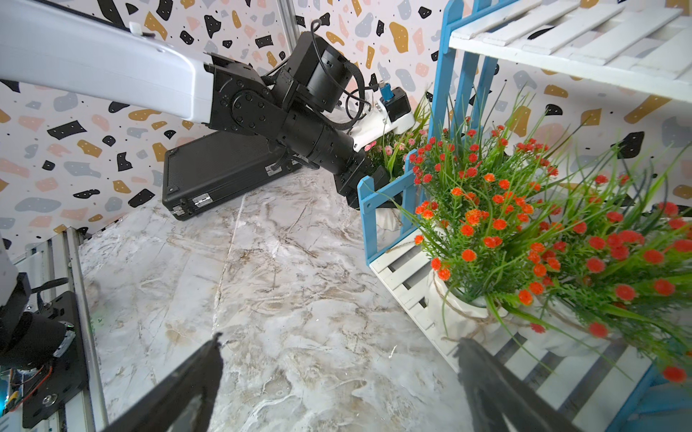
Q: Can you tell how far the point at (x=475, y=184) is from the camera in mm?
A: 248 mm.
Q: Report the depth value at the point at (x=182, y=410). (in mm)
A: 73 mm.
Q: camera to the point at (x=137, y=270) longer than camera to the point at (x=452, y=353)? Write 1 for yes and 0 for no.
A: 1
